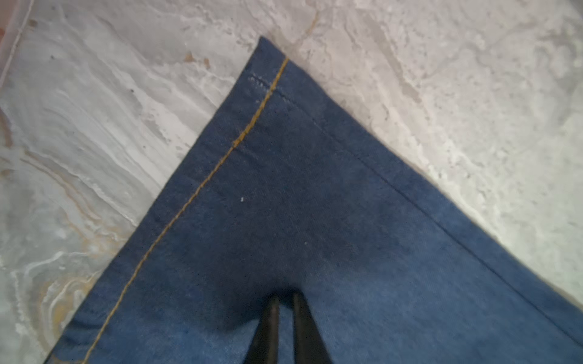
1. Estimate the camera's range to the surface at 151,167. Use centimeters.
roughly 9.2 cm
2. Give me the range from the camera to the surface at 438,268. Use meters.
roughly 0.099 m
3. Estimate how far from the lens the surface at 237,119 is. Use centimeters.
roughly 9.0 cm
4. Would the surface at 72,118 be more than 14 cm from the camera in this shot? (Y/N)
N
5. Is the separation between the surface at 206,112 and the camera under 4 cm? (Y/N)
N
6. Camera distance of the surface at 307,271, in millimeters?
roughly 97 mm
